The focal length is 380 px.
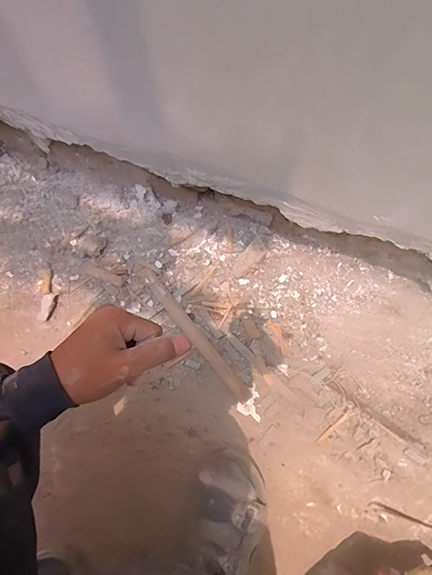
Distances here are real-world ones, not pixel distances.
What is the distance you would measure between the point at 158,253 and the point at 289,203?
28.6 centimetres

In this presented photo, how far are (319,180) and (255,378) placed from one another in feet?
1.075

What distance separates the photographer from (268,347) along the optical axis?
641 mm

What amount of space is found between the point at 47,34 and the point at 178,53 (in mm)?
340

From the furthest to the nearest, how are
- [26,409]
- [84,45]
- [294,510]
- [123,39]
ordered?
[84,45]
[294,510]
[123,39]
[26,409]

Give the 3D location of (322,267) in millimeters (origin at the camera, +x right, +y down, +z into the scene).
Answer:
(194, -37, 691)

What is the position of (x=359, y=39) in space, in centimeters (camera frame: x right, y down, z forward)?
(11.7, -20.1, 30.7)

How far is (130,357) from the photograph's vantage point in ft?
1.029

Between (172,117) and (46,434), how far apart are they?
0.544 meters

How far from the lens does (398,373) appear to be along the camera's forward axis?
61.9cm

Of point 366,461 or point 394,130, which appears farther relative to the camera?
point 366,461

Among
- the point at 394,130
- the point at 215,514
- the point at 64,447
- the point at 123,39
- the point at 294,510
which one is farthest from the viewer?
the point at 64,447

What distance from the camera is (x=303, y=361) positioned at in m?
0.630

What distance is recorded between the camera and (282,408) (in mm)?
609

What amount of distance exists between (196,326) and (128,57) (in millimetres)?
409

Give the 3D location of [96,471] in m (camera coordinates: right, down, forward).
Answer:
(-0.194, 0.298, 0.613)

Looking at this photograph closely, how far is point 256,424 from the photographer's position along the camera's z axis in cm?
61.1

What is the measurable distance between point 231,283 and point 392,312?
28.5 cm

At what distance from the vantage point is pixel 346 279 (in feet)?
2.231

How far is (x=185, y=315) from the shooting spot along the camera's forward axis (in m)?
0.674

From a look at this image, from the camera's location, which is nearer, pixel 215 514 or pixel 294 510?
pixel 215 514

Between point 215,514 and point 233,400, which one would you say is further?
point 233,400

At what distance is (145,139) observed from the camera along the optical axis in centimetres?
58.5
